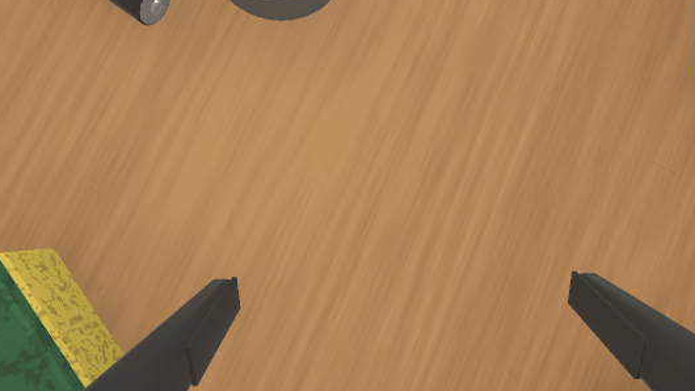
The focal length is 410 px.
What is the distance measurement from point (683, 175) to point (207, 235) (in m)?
0.18

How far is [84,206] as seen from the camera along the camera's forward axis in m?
0.14

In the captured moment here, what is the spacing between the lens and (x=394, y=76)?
15.0 centimetres

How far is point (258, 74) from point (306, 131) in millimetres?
26

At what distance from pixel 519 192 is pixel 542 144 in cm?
2.0

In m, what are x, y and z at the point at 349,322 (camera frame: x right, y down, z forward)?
(0.001, 0.044, 0.143)

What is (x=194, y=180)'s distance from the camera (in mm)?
143

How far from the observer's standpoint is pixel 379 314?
144mm

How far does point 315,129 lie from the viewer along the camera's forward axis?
0.15m

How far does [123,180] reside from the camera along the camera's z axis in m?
0.14

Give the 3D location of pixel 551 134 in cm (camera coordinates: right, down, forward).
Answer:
(7.7, -2.3, 15.3)

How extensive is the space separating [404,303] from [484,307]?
3.0 cm

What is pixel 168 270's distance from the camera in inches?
5.53

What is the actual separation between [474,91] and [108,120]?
0.13 meters

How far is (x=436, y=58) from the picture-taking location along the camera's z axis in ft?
0.50

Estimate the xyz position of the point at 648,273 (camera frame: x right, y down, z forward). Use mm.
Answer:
(115, 30, 152)

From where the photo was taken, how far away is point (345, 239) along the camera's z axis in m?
0.14

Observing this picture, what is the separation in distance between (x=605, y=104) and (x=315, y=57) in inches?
4.42
